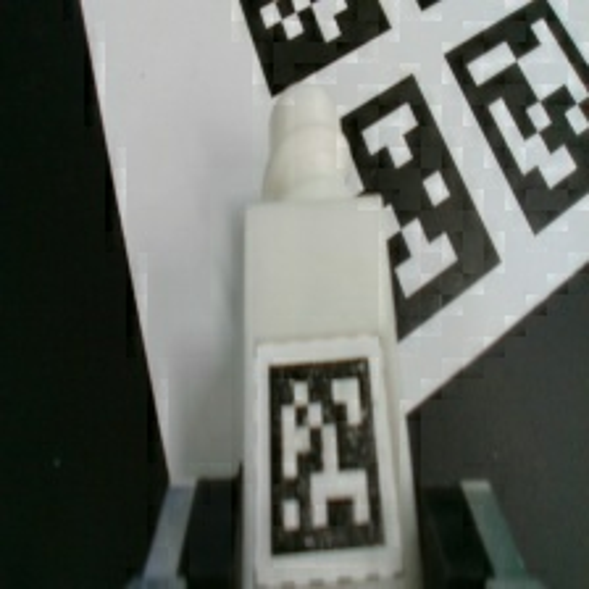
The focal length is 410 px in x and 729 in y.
* **the surface at (x=27, y=46) distance from viewpoint:** 0.146 meters
* **the surface at (x=138, y=222) observed depth:** 0.125 meters
* **the surface at (x=574, y=550) z-depth:** 0.102 meters
* **farther one between the surface at (x=545, y=550) and the surface at (x=143, y=51):** the surface at (x=143, y=51)
* **Distance (the surface at (x=138, y=222), the surface at (x=545, y=550)):** 0.121 meters
